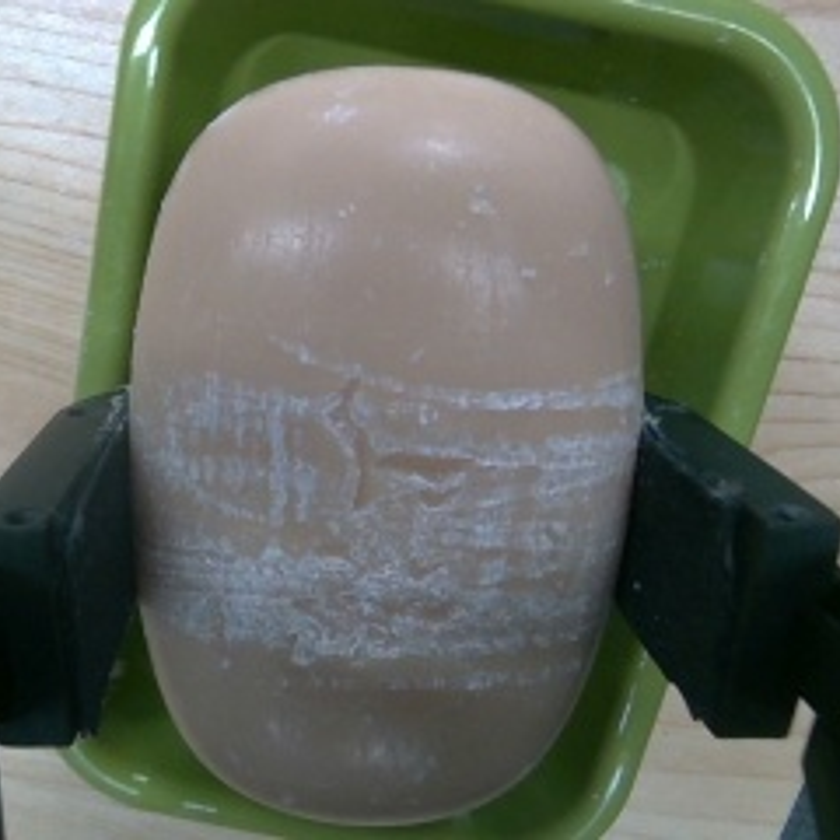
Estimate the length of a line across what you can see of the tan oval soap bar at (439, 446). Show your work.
Actual span ≈ 5.4 cm
Edge pixels: (134, 446), (631, 446)
Span in pixels = 631 - 134 = 497 px
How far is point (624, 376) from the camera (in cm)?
8.1
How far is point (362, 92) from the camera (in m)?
0.07
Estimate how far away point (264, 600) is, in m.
0.08
